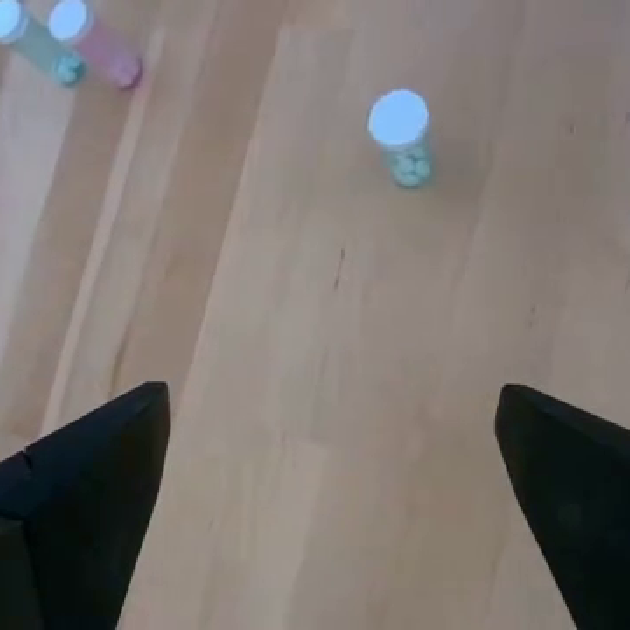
Operator: The white cap at pixel <401, 114>, relative to the gripper: left side or right side?
[A] right [B] left
Robot: [A] right
Operator: How much up-down offset separates the white cap at pixel <401, 114> from the TCP's approach line in the tool frame?
[A] up: 6 centimetres [B] down: 6 centimetres
Robot: [A] up: 6 centimetres
Operator: Please find the distance between the small bottle at pixel <16, 28> and the gripper's fingertips.
[A] 54 centimetres [B] 35 centimetres
Robot: [B] 35 centimetres
Operator: Suppose you drive the end effector forward by 34 centimetres. Would you still come up short of the white cap at pixel <401, 114>?
[A] Yes [B] No
Robot: [B] No
